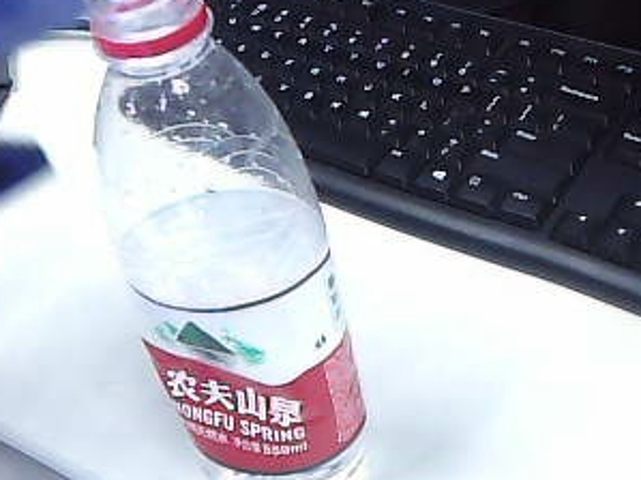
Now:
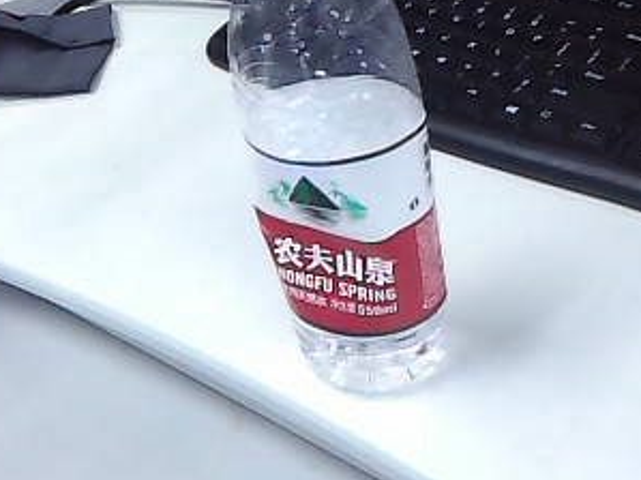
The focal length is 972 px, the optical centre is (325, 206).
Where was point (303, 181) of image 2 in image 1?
[190, 325]
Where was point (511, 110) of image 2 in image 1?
[438, 175]
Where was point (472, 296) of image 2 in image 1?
[394, 401]
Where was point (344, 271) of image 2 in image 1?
[245, 408]
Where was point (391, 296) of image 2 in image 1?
[299, 435]
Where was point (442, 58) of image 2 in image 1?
[365, 112]
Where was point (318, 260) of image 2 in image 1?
[216, 396]
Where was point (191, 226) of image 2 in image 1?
[91, 314]
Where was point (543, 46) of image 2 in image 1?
[471, 98]
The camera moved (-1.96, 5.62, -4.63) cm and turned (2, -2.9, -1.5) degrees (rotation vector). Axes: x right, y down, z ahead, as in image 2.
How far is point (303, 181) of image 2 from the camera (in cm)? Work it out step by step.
In image 1: (190, 325)
Lens distortion: small
Without the rotation = (190, 325) rotated by (-2, 2.9, 1.5) degrees = (236, 356)
Shift in y = 356 − 181 = 175 px
Pixels from centre = 356 − 206 = 150 px
Depth = (focal length × move down − pixels from centre × move ahead) ÷ shift = (972 × 5.62 − 150 × (-4.63)) ÷ 175 = (5462.64 − (-694.5)) ÷ 175 = 6157.14 ÷ 175 = 35.2 cm
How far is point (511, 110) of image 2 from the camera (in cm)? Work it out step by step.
In image 1: (438, 175)
Lens distortion: small
Without the rotation = (438, 175) rotated by (-2, 2.9, 1.5) degrees = (488, 212)
Shift in y = 212 − 110 = 102 px
Pixels from centre = 212 − 206 = 6 px
Depth = (focal length × move down − pixels from centre × move ahead) ÷ shift = (972 × 5.62 − 6 × (-4.63)) ÷ 102 = (5462.64 − (-27.78)) ÷ 102 = 5490.42 ÷ 102 = 53.8 cm
